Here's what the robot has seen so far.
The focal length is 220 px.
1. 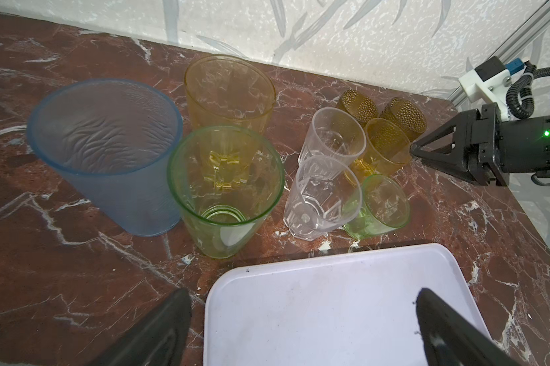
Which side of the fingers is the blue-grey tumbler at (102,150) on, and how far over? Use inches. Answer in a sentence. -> It's 7.2 inches to the left.
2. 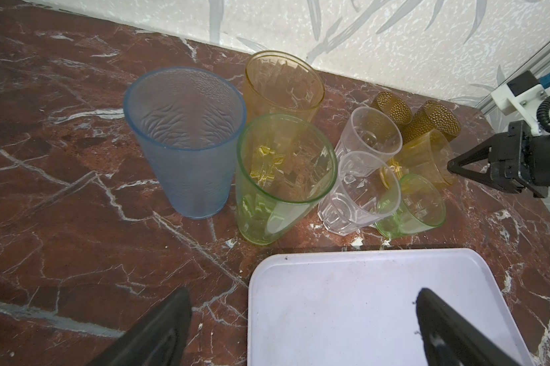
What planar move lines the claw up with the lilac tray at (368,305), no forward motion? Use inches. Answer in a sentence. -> The move is 3.1 inches to the right and 6.8 inches down.
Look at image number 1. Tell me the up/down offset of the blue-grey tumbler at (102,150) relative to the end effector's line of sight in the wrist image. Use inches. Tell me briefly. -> Just 0.6 inches up.
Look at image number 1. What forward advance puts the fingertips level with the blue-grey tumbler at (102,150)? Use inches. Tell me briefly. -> 5.0 inches along the approach axis.
